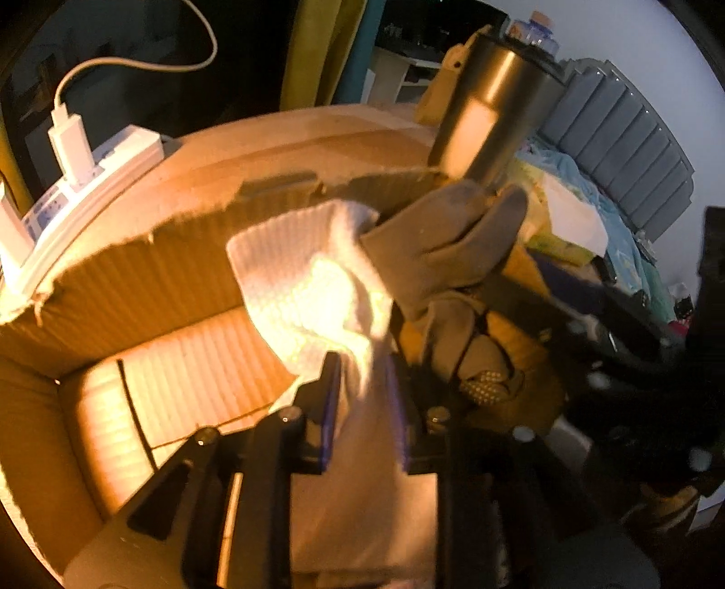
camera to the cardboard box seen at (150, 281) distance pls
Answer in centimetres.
Roughly 8.9 cm from the viewpoint.
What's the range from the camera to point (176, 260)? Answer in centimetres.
The depth is 9.1 cm.
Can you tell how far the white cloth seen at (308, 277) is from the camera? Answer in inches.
Close to 5.3 in.
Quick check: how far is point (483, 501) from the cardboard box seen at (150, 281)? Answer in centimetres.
approx 13.0 cm
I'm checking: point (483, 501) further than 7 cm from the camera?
Nope.
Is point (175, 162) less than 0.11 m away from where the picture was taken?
Nope.
